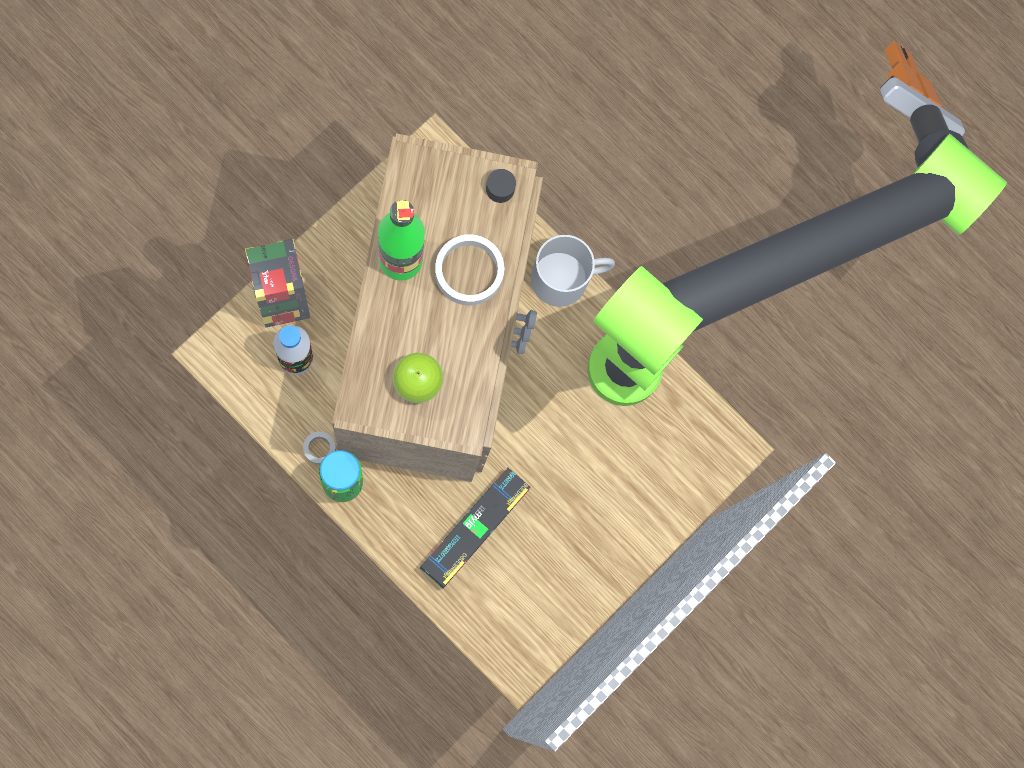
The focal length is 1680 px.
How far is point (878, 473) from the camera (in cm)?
335.9
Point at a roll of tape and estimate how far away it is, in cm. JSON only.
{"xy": [311, 440], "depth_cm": 250.8}
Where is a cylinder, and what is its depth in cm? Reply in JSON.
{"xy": [500, 185], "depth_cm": 230.0}
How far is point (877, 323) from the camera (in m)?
3.416
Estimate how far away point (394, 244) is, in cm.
214.3
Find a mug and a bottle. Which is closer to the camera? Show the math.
Mug: pixel (565, 270), depth ≈ 259.5 cm
Bottle: pixel (401, 242), depth ≈ 213.7 cm
Compare the depths: 213.7 < 259.5
Answer: bottle
